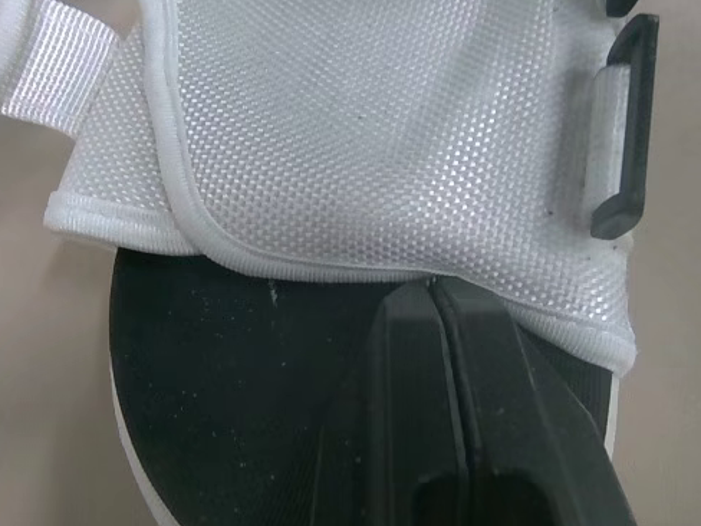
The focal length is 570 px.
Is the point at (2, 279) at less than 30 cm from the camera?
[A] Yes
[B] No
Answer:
[A]
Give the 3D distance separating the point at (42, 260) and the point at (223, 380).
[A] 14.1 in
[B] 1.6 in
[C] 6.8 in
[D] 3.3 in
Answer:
[D]
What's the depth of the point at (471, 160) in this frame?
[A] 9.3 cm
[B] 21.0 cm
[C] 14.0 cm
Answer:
[A]
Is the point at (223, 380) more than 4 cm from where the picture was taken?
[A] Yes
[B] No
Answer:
[A]
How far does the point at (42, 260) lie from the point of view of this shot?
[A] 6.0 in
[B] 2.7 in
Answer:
[A]
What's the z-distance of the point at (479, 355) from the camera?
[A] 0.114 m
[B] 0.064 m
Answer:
[B]
